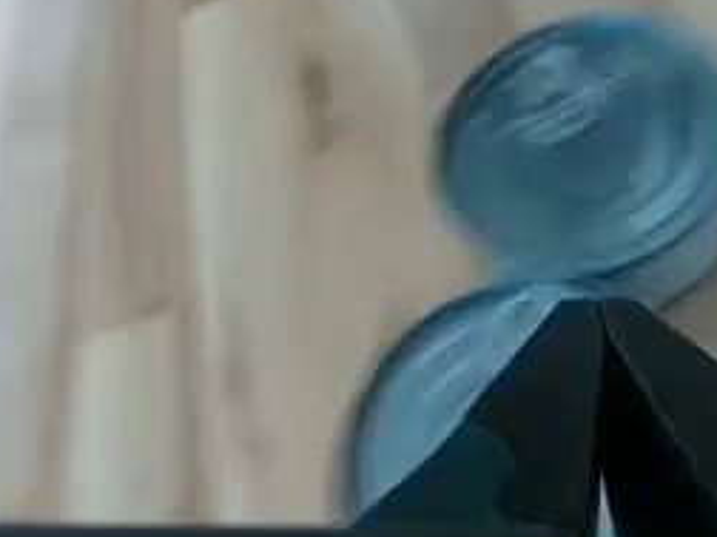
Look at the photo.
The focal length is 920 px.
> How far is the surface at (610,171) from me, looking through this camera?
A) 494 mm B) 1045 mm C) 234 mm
C
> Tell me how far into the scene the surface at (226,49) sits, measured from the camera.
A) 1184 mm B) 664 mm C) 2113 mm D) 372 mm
D
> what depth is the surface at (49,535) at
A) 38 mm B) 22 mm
A
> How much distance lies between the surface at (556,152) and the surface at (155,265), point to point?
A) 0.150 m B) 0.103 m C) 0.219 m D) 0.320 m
A
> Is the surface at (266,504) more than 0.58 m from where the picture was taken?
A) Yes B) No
B
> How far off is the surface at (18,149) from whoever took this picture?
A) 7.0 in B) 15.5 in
B
